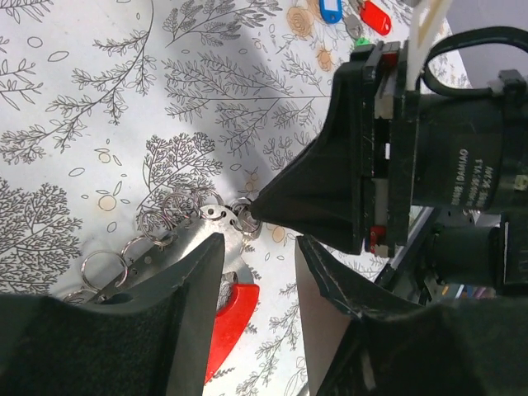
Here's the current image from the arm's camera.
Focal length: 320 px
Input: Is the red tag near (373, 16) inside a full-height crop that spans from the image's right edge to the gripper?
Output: yes
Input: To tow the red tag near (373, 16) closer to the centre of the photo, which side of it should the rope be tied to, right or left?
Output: left
